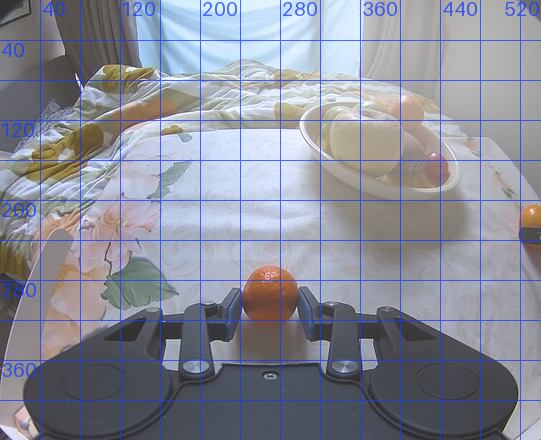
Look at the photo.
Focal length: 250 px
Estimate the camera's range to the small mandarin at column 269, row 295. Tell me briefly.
5.2in or so.
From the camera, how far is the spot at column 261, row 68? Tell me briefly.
38.5in or so.
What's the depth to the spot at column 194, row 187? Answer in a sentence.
It's roughly 9.6in from the lens.
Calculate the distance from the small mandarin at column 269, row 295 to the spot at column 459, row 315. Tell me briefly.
6.1in or so.
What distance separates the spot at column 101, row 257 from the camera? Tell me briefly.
7.5in.
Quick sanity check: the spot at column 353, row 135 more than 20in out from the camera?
no
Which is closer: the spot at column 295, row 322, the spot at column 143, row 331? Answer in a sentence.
The spot at column 143, row 331 is nearer the lens.
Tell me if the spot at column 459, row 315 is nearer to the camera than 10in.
yes
